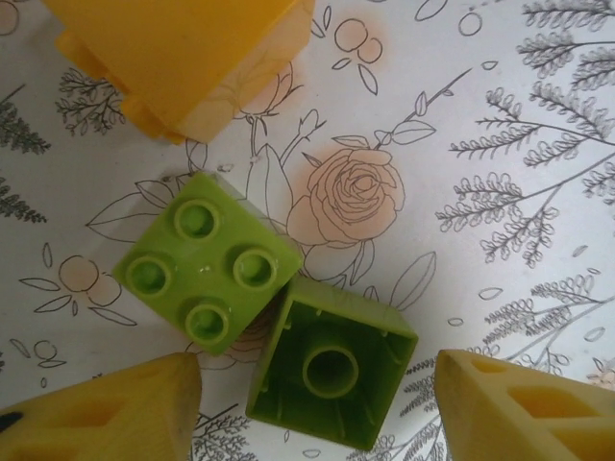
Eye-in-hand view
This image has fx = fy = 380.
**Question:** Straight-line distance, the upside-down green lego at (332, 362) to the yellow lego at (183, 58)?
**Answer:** around 3.1in

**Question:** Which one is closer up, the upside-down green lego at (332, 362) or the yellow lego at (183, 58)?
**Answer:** the yellow lego

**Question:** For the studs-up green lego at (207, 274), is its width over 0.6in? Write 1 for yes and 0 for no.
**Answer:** 1

